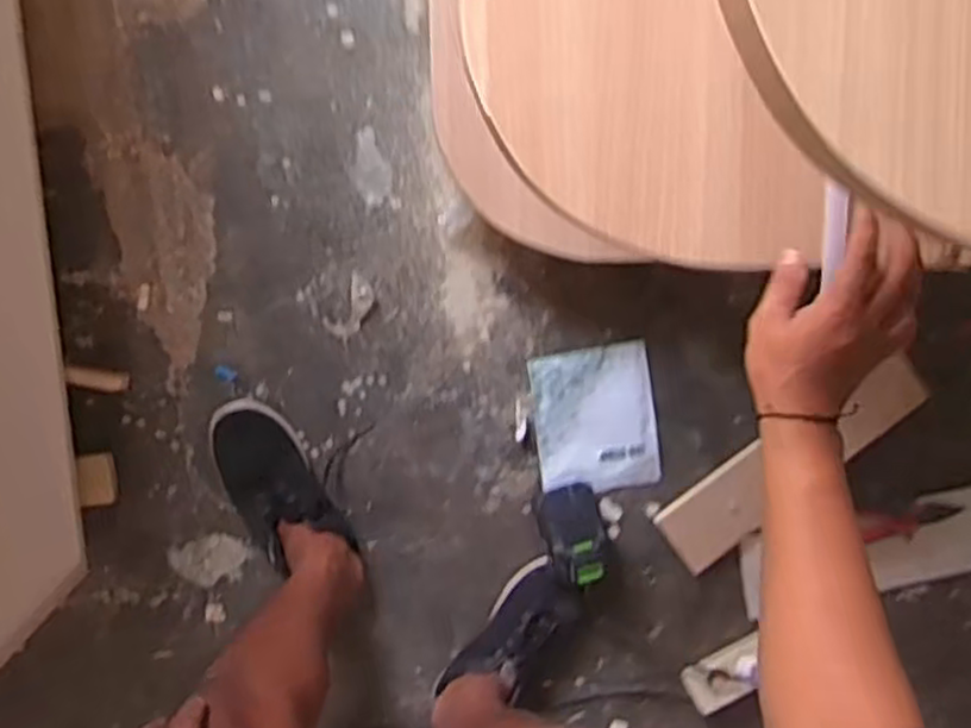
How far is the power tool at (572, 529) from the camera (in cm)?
113.4
